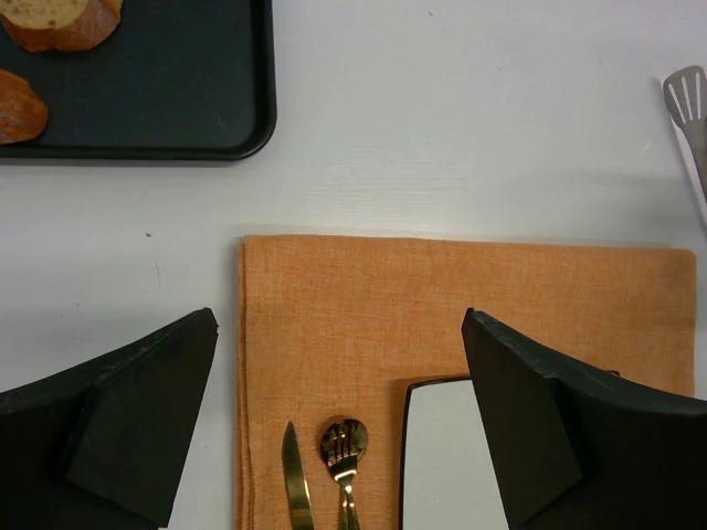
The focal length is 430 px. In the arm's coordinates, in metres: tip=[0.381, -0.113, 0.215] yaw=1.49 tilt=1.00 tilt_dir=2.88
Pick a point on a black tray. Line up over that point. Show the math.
Black tray: pixel (178, 87)
Going straight down, the gripper lands at: (281, 315)
Error right in the picture ≈ -0.082 m
Error up in the picture ≈ 0.177 m
Picture right, in the arm's axes = (cos(yaw), sin(yaw)) = (cos(1.49), sin(1.49)) = (0.081, 0.997)
Picture up, in the arm's axes = (-sin(yaw), cos(yaw)) = (-0.997, 0.081)
Move = error right × picture right + error up × picture up = -0.082 × (0.081, 0.997) + 0.177 × (-0.997, 0.081) = (-0.183, -0.067) m
Target = tip + move = (0.381, -0.113) + (-0.183, -0.067) = (0.198, -0.180) m
Distance to move = √((-0.183)² + (-0.067)²) = 0.195 m
Lined up already (within 0.02 m)? 0.195 ≥ 0.02, so no
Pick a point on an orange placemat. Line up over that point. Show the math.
Orange placemat: pixel (351, 319)
Going straight down, the gripper lands at: (281, 315)
Error right in the picture ≈ 0.057 m
Error up in the picture ≈ -0.004 m
Picture right, in the arm's axes = (cos(yaw), sin(yaw)) = (cos(1.49), sin(1.49)) = (0.081, 0.997)
Picture up, in the arm's axes = (-sin(yaw), cos(yaw)) = (-0.997, 0.081)
Move = error right × picture right + error up × picture up = 0.057 × (0.081, 0.997) + (-0.004) × (-0.997, 0.081) = (0.009, 0.057) m
Target = tip + move = (0.381, -0.113) + (0.009, 0.057) = (0.390, -0.056) m
Distance to move = √(0.009² + 0.057²) = 0.058 m
Lined up already (within 0.02 m)? 0.058 ≥ 0.02, so no
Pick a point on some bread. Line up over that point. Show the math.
Bread: pixel (23, 110)
Going straight down, the gripper lands at: (281, 315)
Error right in the picture ≈ -0.178 m
Error up in the picture ≈ 0.140 m
Picture right, in the arm's axes = (cos(yaw), sin(yaw)) = (cos(1.49), sin(1.49)) = (0.081, 0.997)
Picture up, in the arm's axes = (-sin(yaw), cos(yaw)) = (-0.997, 0.081)
Move = error right × picture right + error up × picture up = -0.178 × (0.081, 0.997) + 0.140 × (-0.997, 0.081) = (-0.154, -0.166) m
Target = tip + move = (0.381, -0.113) + (-0.154, -0.166) = (0.227, -0.279) m
Distance to move = √((-0.154)² + (-0.166)²) = 0.226 m
Lined up already (within 0.02 m)? 0.226 ≥ 0.02, so no
